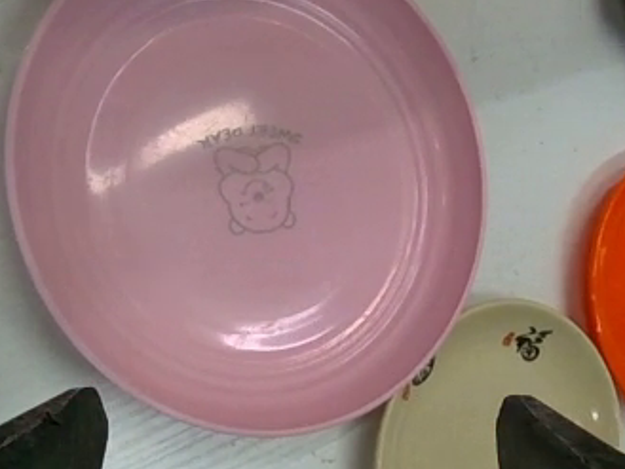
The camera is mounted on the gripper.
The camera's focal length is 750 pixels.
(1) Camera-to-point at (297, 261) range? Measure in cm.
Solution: Roughly 32.0 centimeters.
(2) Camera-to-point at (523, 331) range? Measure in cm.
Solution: Roughly 36.6 centimeters.
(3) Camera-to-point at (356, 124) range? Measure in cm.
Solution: Roughly 33.9 centimeters.
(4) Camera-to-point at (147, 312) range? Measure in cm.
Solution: Roughly 28.8 centimeters.
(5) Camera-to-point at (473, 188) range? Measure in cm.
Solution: Roughly 33.9 centimeters.
